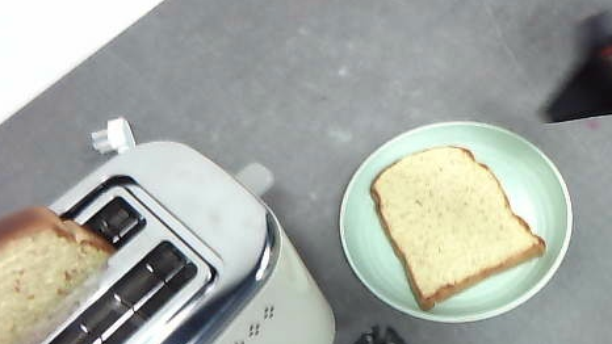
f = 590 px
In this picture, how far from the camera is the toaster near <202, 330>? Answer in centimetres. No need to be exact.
Around 33 cm.

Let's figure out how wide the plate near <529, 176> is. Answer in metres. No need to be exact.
About 0.19 m.

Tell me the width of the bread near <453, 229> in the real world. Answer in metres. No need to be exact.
Probably around 0.11 m.

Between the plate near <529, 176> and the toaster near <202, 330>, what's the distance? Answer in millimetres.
approx 317 mm

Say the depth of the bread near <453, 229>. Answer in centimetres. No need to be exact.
51 cm or so.

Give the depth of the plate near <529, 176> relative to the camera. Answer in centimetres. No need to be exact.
Close to 52 cm.

